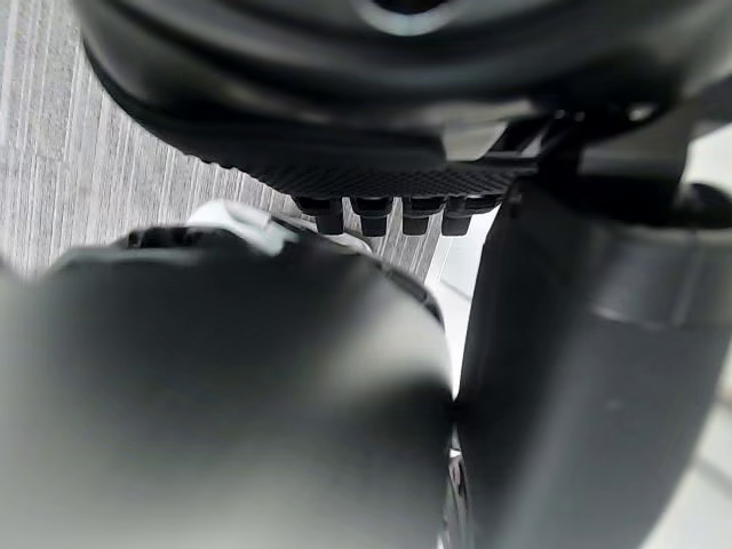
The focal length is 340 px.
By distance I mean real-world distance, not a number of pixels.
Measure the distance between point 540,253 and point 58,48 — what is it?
0.847 m

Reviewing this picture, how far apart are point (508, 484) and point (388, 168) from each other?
0.194 feet

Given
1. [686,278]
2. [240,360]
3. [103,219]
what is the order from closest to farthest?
[686,278] < [240,360] < [103,219]

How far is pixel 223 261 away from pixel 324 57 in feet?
0.147

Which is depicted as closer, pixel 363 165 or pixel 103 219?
pixel 363 165

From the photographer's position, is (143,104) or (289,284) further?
(289,284)

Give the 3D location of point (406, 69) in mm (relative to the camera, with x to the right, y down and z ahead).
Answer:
(3, -28, 43)

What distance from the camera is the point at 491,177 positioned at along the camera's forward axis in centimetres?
6.7

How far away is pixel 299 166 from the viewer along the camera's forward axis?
6.6cm

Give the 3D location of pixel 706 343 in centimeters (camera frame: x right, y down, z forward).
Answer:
(3.9, 0.6, 4.1)

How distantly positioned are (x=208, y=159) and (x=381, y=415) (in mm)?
60

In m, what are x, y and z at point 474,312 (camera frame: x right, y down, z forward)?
(0.018, 0.004, 0.066)

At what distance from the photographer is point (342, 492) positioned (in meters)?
0.055

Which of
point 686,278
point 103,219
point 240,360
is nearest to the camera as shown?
point 686,278

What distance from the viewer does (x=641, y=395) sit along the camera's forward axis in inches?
1.78

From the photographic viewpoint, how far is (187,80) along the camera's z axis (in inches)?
1.83

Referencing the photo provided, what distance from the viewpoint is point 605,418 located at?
47 millimetres

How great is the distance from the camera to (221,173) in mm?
588

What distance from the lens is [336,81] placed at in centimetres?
4.5

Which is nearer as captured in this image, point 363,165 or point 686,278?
point 686,278

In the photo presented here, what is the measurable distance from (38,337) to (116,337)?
11mm

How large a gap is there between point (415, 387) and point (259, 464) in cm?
3.5

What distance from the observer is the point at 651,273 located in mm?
39
